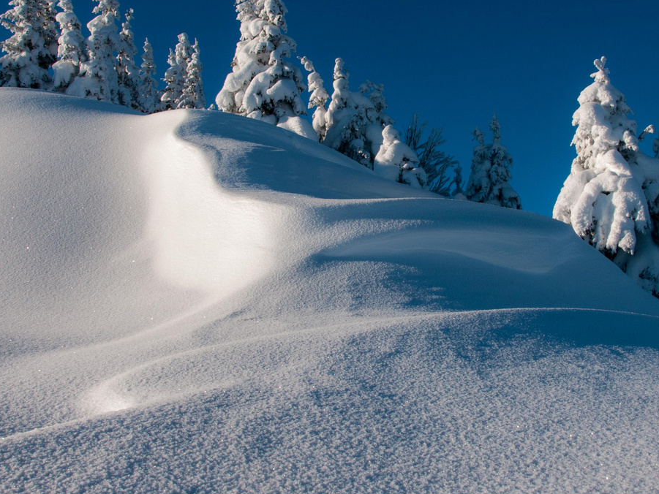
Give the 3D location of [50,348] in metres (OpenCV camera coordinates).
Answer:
(-2.88, 1.03, 6.58)

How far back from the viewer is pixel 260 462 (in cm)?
300

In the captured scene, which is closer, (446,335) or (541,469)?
(541,469)

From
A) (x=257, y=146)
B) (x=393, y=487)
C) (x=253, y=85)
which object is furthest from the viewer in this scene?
(x=253, y=85)

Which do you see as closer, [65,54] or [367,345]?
[367,345]

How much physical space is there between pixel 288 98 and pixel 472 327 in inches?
620

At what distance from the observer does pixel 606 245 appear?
1486 cm

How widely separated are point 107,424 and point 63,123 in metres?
10.8

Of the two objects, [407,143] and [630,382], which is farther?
[407,143]

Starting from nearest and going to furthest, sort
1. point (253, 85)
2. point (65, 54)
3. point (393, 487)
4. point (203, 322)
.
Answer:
point (393, 487), point (203, 322), point (253, 85), point (65, 54)

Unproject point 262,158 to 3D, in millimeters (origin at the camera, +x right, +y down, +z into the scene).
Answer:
(-1238, -1735, 10975)

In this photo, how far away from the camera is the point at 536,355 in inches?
174

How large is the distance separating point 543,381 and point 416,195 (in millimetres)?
8608

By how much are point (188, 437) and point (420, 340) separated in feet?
6.80

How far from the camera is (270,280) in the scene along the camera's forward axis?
23.4 ft

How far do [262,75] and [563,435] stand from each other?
59.2ft

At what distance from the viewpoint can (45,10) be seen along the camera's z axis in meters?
28.0

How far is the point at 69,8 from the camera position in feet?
82.0

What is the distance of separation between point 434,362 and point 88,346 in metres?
4.00

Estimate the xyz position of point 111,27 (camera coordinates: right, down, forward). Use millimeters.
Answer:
(-9497, -9825, 25780)

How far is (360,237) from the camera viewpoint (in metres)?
7.93

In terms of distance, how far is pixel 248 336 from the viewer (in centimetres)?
579

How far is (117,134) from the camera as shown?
12.0m
